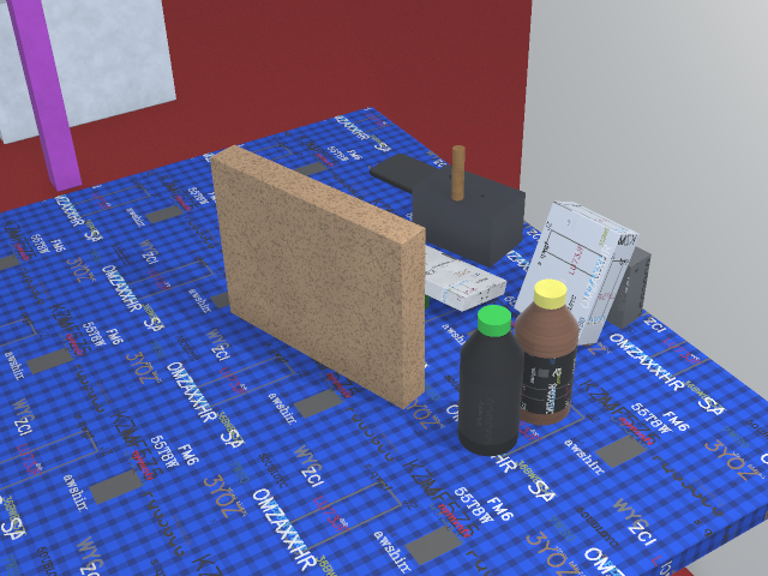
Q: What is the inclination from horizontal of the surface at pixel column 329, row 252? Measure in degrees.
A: 90°
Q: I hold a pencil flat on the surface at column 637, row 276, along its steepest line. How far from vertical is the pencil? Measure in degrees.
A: 0°
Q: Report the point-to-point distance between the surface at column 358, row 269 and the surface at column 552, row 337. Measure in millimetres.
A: 194 millimetres
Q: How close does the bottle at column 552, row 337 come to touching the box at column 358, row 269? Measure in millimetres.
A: 87 millimetres
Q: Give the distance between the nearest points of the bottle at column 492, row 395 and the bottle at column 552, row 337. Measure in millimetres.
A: 10 millimetres
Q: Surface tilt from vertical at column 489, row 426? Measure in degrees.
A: 0°
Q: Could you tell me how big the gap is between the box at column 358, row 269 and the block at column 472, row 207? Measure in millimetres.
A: 219 millimetres
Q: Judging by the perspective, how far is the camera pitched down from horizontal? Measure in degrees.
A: 36°
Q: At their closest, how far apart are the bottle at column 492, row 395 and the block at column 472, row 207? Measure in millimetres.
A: 255 millimetres
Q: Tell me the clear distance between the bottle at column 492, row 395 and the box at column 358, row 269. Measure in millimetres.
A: 57 millimetres
